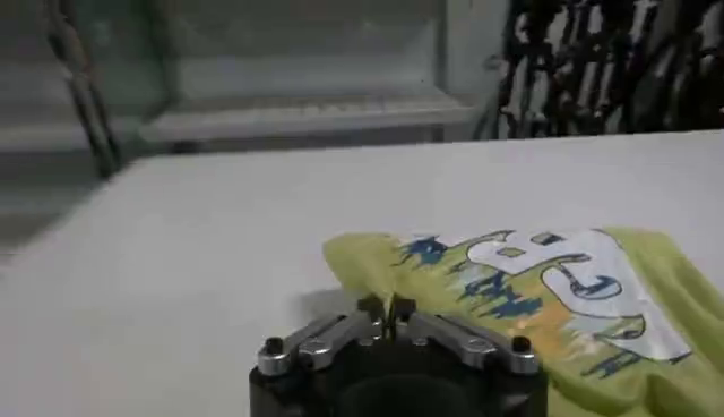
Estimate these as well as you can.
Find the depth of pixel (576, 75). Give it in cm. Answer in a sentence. From where the picture was taken, pixel (576, 75) is about 118.8 cm away.
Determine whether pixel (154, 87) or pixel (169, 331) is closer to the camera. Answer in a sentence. Checking pixel (154, 87) against pixel (169, 331), the one with less depth is pixel (169, 331).
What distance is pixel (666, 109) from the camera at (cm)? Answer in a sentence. From the lens, pixel (666, 109) is about 124.5 cm away.
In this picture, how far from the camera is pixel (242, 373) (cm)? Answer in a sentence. The z-distance from the camera to pixel (242, 373) is 22.8 cm.
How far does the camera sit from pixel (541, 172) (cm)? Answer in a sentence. The estimated depth of pixel (541, 172) from the camera is 49.5 cm.
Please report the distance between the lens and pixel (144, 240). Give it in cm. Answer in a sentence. Pixel (144, 240) lies at roughly 36.7 cm from the camera.
